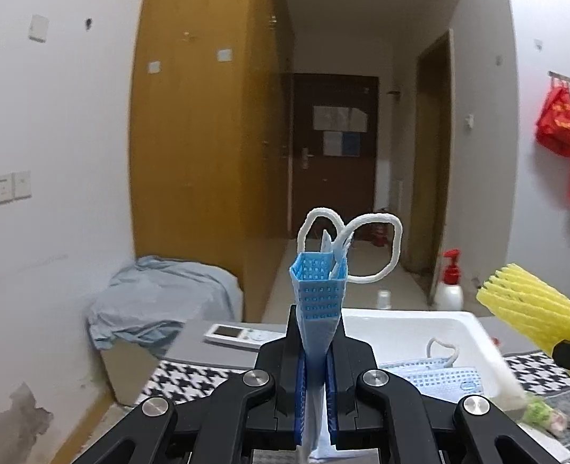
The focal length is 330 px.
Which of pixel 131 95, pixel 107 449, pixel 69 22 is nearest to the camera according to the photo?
pixel 107 449

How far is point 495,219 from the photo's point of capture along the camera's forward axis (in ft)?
4.65

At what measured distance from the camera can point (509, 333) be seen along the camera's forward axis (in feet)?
1.74

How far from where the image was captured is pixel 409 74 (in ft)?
9.21

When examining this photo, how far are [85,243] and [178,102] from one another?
75.4 cm

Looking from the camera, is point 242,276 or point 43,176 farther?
point 242,276

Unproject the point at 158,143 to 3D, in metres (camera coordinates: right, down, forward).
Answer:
(-0.610, -0.415, 1.443)

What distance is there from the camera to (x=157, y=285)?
1356 millimetres

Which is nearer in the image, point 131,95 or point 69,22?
point 69,22

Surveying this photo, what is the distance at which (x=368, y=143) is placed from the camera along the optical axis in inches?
148.77

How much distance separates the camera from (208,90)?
4.476 feet

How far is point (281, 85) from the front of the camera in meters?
2.67

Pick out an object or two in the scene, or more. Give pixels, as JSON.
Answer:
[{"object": "box", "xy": [450, 378]}]

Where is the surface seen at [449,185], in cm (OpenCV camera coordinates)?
(112.2, -32.1, 202.2)

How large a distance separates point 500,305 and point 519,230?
4.740ft

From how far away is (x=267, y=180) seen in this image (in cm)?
226.9

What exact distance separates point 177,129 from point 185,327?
108.2 cm

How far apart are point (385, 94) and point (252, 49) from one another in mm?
2686
